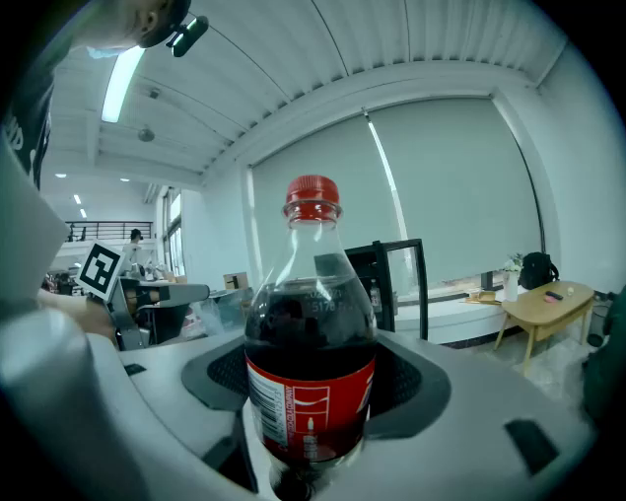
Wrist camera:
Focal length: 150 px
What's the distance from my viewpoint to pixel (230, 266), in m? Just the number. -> 2.01
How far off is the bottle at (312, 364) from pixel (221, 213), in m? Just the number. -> 2.56
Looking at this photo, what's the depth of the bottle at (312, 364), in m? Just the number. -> 0.06
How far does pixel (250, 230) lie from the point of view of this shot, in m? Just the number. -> 1.94
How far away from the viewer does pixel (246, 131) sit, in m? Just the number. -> 1.72
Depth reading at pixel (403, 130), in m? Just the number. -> 1.21
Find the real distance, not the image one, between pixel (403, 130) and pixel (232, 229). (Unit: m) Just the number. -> 2.49
